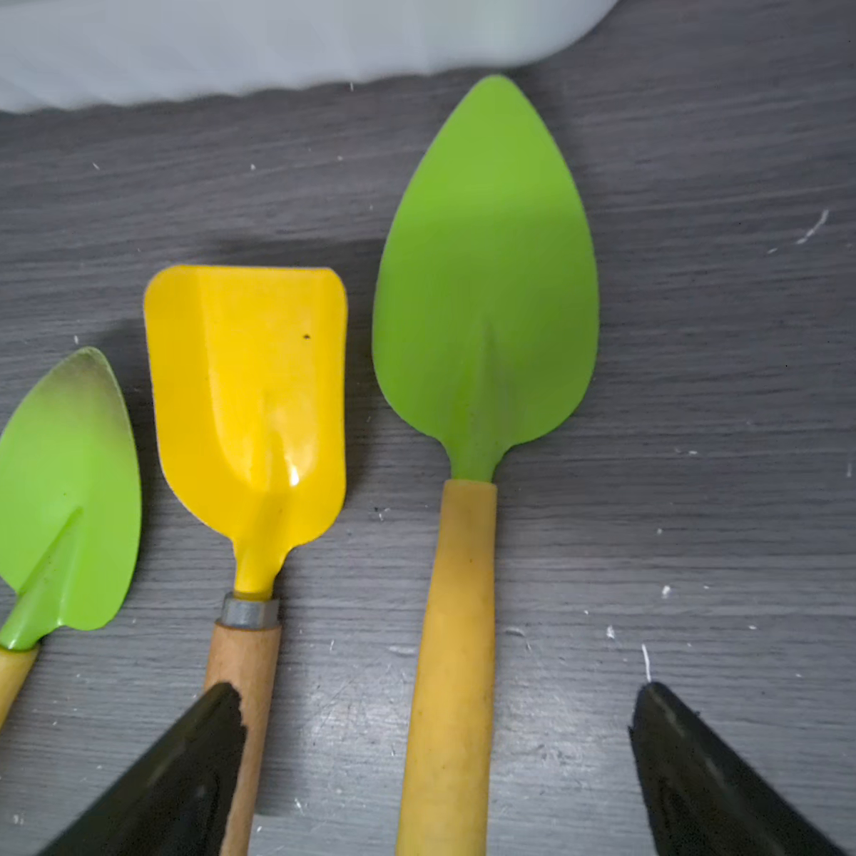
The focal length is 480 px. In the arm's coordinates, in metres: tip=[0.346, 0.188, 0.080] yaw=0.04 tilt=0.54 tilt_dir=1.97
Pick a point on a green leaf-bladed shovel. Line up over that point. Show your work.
Green leaf-bladed shovel: pixel (486, 297)
Where the gripper would land: (480, 629)
Gap right in the image ≈ 0.001 m
Gap up in the image ≈ 0.091 m
Image right, in the arm's axes = (cos(yaw), sin(yaw)) = (cos(0.04), sin(0.04)) = (0.999, 0.040)
Image up, in the arm's axes = (-sin(yaw), cos(yaw)) = (-0.040, 0.999)
Move = gap right · image right + gap up · image up = 0.001 · (0.999, 0.040) + 0.091 · (-0.040, 0.999) = (-0.003, 0.091) m
Goal = tip + move = (0.346, 0.188) + (-0.003, 0.091) = (0.343, 0.279) m
Length of the move = √((-0.003)² + 0.091²) = 0.091 m
Lined up already (within 0.02 m)? 0.091 ≥ 0.02, so no
